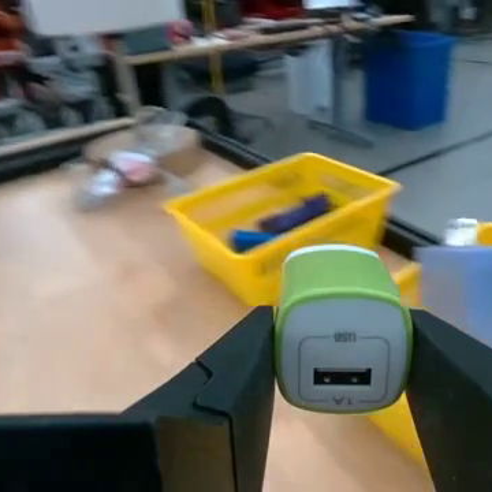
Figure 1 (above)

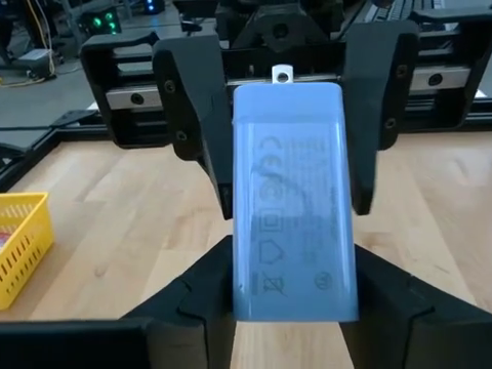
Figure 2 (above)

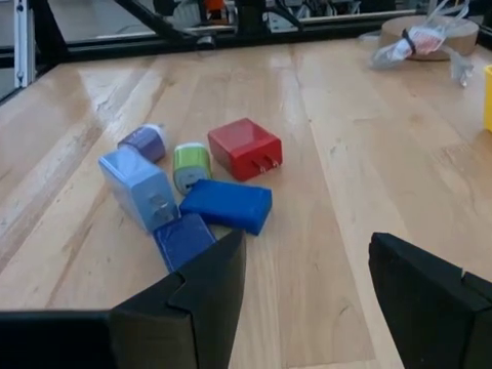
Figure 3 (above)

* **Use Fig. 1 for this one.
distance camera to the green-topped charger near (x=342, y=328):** 9.1 cm
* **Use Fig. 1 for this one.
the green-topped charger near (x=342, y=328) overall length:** 4.1 cm
